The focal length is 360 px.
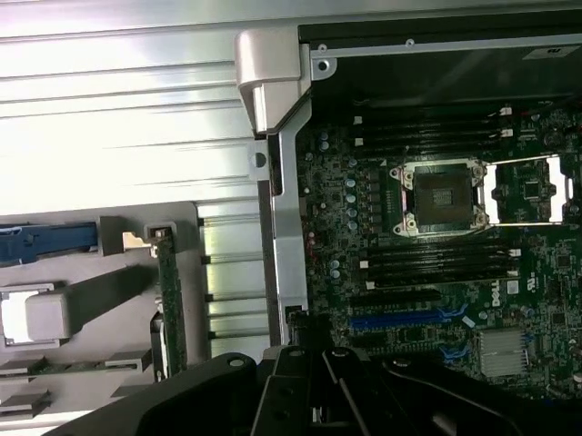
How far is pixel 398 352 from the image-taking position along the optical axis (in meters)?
0.358

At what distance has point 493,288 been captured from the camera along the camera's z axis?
1.172ft

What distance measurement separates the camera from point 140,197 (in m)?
0.368

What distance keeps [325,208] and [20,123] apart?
1.067 ft

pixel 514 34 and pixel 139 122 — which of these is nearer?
pixel 514 34

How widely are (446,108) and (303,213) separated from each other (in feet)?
0.574

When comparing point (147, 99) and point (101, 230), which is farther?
point (147, 99)

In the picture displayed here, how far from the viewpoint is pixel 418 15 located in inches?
14.00

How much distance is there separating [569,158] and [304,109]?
30.6 centimetres

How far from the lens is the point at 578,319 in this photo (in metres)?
0.360

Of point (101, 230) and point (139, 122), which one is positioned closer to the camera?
point (101, 230)

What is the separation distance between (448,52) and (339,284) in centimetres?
22.3

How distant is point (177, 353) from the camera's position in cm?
31.1

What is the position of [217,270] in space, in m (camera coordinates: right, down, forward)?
(-0.075, 0.049, 0.371)

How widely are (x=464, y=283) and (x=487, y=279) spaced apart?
0.023 m

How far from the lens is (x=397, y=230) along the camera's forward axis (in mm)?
352

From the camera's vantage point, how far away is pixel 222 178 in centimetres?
36.7

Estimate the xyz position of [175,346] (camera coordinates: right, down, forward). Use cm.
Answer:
(-9.9, 10.8, 30.9)

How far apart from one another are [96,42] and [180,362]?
328 mm

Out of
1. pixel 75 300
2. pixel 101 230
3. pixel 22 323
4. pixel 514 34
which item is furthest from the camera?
pixel 22 323

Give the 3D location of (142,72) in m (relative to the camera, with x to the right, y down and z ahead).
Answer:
(-0.151, -0.154, 0.362)

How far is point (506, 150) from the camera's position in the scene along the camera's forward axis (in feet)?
1.156

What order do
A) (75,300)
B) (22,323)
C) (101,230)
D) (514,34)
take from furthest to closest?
1. (22,323)
2. (101,230)
3. (75,300)
4. (514,34)
